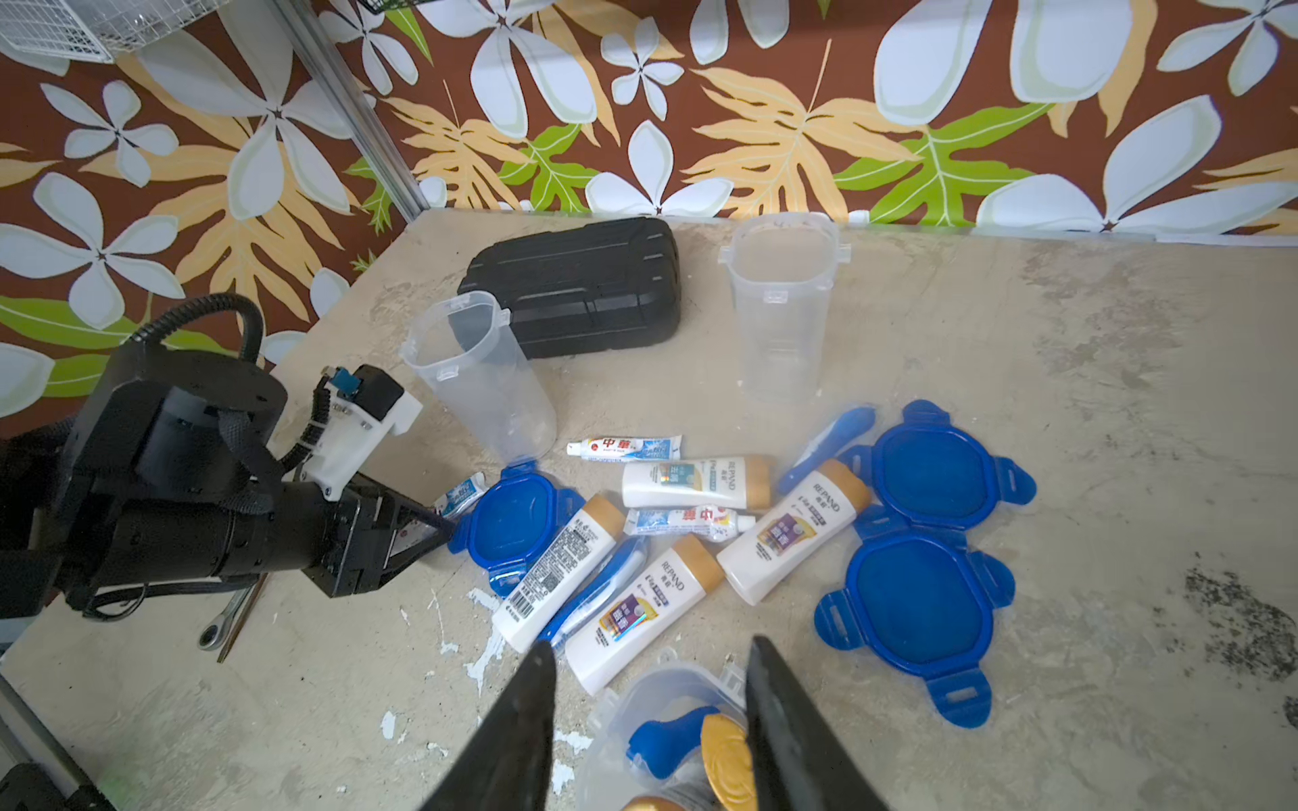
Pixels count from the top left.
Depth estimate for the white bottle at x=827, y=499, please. The white bottle at x=827, y=499 sits about 33.3 cm away.
